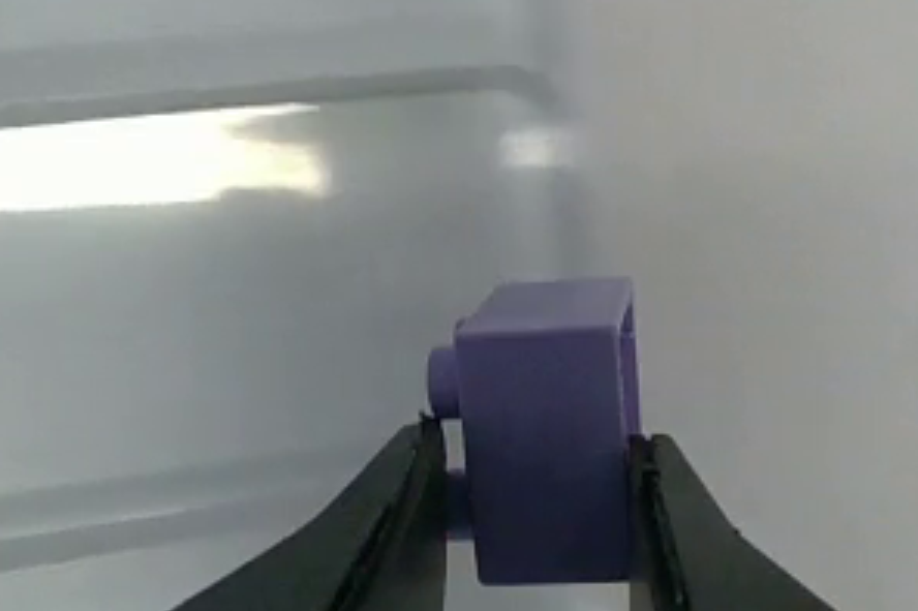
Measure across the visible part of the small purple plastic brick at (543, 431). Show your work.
Actual size ≈ 2.0 cm
Edge pixels: (464, 434), (638, 429)
Size in the image = sqrt((638 - 464)^2 + (434 - 429)^2) = 174 px
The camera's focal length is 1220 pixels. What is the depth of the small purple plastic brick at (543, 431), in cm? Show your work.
Distance = focal length * actual size / size in the image = 1220 * 2.0 / 174 = 14.0 cm
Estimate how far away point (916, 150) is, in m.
0.357
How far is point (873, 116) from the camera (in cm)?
35.3
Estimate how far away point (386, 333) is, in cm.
31.6
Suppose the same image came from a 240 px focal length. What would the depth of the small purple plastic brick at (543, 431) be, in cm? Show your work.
Distance = focal length * actual size / size in the image = 240 * 2.0 / 174 = 2.8 cm
